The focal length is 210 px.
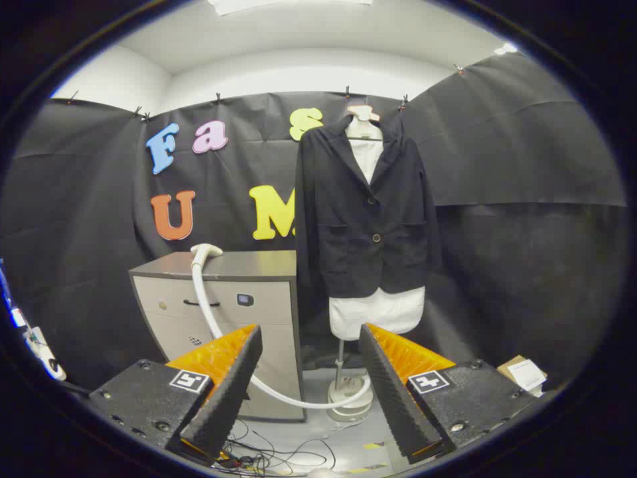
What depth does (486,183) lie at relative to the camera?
0.597 meters

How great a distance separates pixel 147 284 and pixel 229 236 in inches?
23.94

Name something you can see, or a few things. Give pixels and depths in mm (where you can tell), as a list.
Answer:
- small cardboard box [522,372]
- white mannequin torso [376,312]: 610 mm
- black jacket [366,212]: 622 mm
- grey cabinet [230,299]: 503 mm

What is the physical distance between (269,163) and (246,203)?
26.4cm

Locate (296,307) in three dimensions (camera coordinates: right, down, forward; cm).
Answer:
(-5.8, 20.7, 53.5)

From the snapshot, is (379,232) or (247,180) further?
(247,180)

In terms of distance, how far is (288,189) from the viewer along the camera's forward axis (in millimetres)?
1054

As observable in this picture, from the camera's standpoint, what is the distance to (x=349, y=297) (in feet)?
1.977

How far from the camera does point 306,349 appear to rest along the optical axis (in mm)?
1230

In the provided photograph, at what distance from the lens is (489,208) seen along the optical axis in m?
0.610

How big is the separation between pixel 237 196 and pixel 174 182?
16.21 inches

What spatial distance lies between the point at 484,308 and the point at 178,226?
159.0 cm

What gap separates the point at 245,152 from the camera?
0.993 meters

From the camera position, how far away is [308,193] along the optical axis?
0.629 m

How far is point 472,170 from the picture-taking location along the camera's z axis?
2.153 feet

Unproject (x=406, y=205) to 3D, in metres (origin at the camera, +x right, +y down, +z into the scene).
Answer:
(0.281, -0.123, 0.635)

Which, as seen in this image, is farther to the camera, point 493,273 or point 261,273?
point 493,273

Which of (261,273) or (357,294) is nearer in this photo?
(261,273)
